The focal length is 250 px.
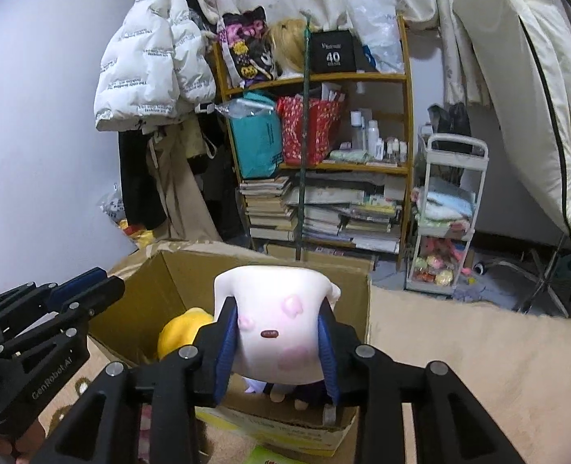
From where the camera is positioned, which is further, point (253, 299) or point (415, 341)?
point (415, 341)

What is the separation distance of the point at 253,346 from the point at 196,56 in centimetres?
95.4

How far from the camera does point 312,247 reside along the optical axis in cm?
109.3

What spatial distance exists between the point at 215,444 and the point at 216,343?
0.644 ft

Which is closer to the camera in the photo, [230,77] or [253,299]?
[253,299]

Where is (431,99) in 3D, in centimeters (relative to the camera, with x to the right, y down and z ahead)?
(61.3, -55.7, 81.8)

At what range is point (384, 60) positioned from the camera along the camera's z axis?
2.060ft

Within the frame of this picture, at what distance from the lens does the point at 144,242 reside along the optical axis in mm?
1064

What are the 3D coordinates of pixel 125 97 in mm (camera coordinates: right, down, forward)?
(-481, -418, 571)

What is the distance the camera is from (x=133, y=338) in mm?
232

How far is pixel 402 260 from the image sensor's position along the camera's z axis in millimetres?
952

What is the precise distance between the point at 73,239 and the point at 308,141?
1129 millimetres

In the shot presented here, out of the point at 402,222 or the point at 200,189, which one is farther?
the point at 200,189

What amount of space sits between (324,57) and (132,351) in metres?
0.913

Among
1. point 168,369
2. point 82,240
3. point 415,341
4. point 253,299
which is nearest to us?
point 168,369

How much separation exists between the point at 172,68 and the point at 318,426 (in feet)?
3.026

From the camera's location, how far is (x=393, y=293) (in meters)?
0.340

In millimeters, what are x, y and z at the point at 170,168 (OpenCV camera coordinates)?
(-490, -276, 974)

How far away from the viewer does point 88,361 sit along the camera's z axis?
0.799ft

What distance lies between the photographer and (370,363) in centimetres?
6.8

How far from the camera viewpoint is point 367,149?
2.871 feet

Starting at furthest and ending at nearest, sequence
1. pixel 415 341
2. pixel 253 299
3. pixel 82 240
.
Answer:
pixel 82 240 > pixel 415 341 > pixel 253 299

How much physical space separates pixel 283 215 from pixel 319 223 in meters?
0.152
